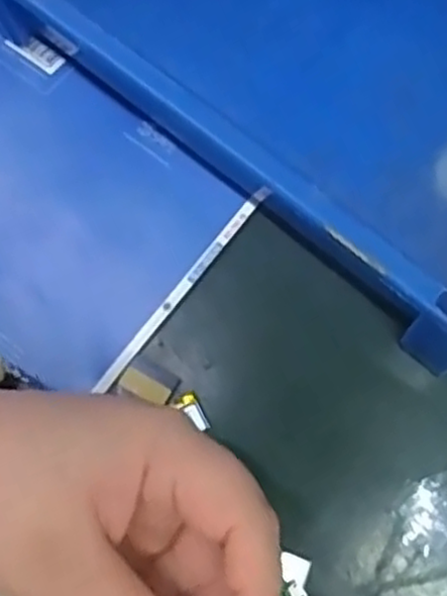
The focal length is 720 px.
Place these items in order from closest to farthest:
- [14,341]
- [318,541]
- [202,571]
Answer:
[202,571] → [318,541] → [14,341]

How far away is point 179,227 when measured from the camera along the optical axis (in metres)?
0.331

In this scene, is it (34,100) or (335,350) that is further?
(34,100)

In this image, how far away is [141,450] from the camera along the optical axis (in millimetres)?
231

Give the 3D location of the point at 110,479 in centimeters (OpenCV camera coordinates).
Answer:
(-3.2, 5.2, 23.0)

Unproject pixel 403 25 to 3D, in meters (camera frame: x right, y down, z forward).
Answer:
(0.093, -0.142, 0.353)

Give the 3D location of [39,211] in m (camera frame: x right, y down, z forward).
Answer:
(-0.084, -0.041, 0.343)

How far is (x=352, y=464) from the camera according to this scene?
303 mm

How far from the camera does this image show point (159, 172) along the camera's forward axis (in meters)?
0.336

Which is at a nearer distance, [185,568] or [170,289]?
[185,568]

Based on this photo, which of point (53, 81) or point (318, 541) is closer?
point (318, 541)

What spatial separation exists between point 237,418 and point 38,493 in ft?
0.347

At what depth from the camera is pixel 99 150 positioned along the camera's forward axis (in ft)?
1.130

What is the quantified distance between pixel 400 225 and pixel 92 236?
13.9cm

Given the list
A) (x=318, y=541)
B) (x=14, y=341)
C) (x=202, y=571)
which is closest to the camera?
(x=202, y=571)

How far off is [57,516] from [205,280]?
0.130 metres

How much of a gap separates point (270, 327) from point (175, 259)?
0.172ft

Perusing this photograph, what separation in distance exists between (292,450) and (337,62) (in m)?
0.189

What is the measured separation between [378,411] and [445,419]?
0.091ft

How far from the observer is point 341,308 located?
0.323 metres

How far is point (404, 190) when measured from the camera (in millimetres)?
310

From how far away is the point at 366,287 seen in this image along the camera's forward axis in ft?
1.060

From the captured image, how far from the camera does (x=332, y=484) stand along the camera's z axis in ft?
0.991
